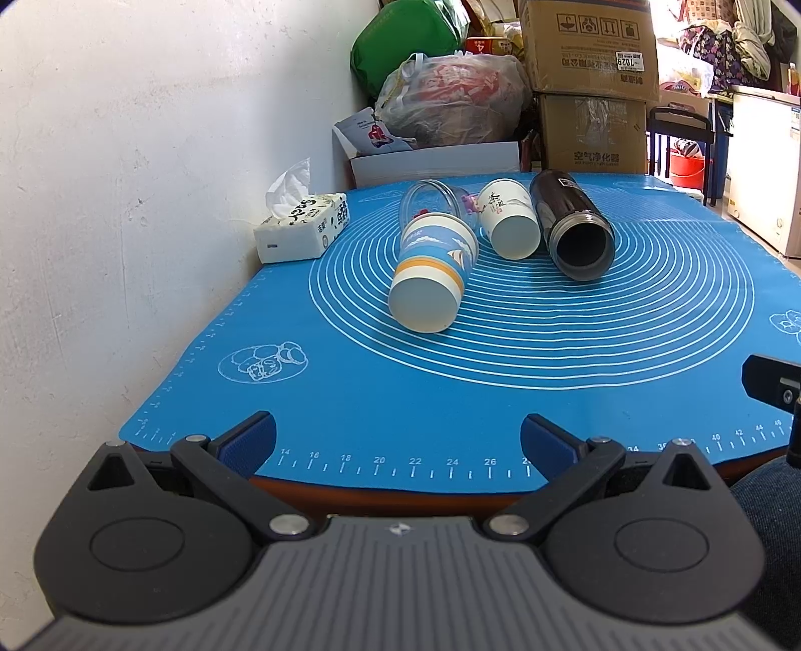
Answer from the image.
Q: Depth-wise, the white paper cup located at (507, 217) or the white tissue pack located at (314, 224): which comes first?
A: The white paper cup
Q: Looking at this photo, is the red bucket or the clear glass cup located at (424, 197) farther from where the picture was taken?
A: The red bucket
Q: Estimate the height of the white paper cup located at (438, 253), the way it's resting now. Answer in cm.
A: Approx. 6 centimetres
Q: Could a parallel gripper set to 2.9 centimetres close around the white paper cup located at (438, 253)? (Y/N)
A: N
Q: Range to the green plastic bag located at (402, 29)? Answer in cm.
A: Approx. 69 centimetres
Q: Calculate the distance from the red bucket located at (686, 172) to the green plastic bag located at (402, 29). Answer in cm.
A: Approx. 198 centimetres
